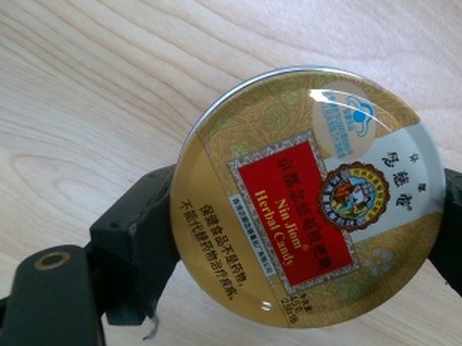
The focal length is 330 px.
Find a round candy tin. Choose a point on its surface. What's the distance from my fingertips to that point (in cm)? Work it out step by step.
Where the fingertips would meet: pixel (300, 185), depth: about 11.2 cm
Round candy tin: pixel (307, 191), depth: about 7.0 cm
Ahead = object depth - fingertip depth = 7.0 - 11.2 = -4.2 cm
Right of the fingertips: about -0.2 cm
Down from the fingertips: about -0.1 cm
Distance = sqrt(ahead^2 + right^2 + down^2) = sqrt((-4.2)^2 + (-0.2)^2 + (-0.1)^2) = 4.2 cm
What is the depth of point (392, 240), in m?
0.074
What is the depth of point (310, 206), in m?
0.071
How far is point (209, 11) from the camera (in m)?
0.132
